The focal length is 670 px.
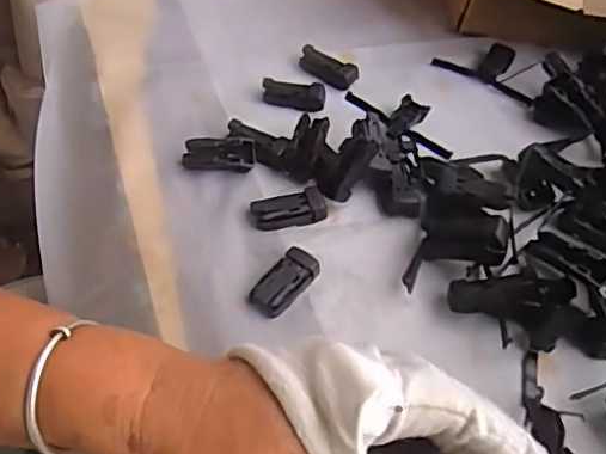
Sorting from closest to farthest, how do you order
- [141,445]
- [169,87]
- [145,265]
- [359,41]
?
[141,445]
[145,265]
[169,87]
[359,41]

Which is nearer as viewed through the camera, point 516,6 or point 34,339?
point 34,339

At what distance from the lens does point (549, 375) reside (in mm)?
384

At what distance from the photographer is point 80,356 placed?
263 millimetres

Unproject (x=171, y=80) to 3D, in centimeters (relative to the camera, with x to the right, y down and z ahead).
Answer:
(-10.1, -11.3, 50.8)

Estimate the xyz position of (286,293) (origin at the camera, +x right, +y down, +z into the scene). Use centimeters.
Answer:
(-1.0, 3.8, 38.7)

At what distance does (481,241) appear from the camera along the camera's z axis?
1.344 feet

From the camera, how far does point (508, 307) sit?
0.39 metres

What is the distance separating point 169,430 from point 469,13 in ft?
1.52

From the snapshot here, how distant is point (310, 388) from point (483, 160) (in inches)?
11.62

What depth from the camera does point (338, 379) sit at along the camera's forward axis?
0.790ft

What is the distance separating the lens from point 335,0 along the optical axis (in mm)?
617

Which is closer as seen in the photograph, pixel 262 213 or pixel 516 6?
pixel 262 213

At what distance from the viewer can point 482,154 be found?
1.606 ft

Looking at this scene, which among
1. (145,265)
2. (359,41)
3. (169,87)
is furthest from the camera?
(359,41)

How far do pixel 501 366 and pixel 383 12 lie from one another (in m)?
0.35

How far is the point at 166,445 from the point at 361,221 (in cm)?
23.1

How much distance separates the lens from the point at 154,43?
53.0cm

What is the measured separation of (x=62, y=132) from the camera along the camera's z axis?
46.8 cm

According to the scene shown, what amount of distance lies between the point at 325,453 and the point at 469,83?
393mm

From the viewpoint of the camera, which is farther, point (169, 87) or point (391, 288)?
point (169, 87)

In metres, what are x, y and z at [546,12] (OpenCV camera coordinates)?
(0.196, -0.175, 0.574)

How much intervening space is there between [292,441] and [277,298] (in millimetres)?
146
